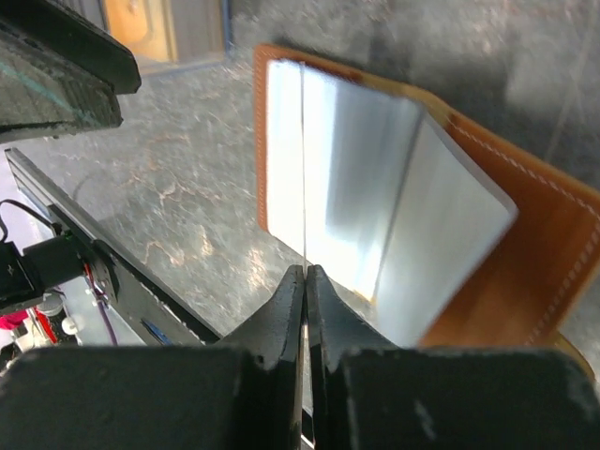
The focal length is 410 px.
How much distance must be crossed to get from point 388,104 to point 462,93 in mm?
25

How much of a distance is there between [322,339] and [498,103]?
0.313ft

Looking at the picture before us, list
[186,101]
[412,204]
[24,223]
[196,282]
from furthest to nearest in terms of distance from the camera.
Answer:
[24,223]
[196,282]
[186,101]
[412,204]

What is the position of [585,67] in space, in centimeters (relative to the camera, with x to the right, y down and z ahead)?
(7.7, -4.3, 10.6)

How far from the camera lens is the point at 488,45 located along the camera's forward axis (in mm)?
121

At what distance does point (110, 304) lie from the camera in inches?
22.94

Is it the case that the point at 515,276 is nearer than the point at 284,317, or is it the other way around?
the point at 284,317

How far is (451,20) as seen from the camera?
0.126 meters

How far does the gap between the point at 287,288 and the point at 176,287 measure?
29.7cm

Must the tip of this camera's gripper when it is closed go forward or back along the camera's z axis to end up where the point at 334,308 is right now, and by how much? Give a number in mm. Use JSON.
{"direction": "back", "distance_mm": 50}

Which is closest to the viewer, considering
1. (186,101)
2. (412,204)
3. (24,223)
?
(412,204)

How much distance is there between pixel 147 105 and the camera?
289 millimetres

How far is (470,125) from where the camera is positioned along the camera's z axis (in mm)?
126

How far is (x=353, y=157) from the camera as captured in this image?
16.5cm

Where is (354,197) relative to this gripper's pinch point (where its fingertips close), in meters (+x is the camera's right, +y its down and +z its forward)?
(0.021, -0.030, 0.024)

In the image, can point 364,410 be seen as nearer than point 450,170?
Yes

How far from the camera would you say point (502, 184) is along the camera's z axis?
0.118 m

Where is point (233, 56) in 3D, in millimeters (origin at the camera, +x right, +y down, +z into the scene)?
(-33, -85, 205)

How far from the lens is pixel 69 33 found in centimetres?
12.1

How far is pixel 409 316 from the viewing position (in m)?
0.165

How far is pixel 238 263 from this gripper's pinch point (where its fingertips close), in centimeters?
14.0

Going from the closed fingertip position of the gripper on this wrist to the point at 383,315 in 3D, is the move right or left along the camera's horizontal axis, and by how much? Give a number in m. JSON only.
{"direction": "right", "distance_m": 0.035}

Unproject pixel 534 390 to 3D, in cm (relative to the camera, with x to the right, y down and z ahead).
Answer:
(1.9, 1.3, 3.1)

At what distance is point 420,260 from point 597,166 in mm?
63

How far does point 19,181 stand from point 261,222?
0.695 meters

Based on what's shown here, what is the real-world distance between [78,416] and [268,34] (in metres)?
0.182
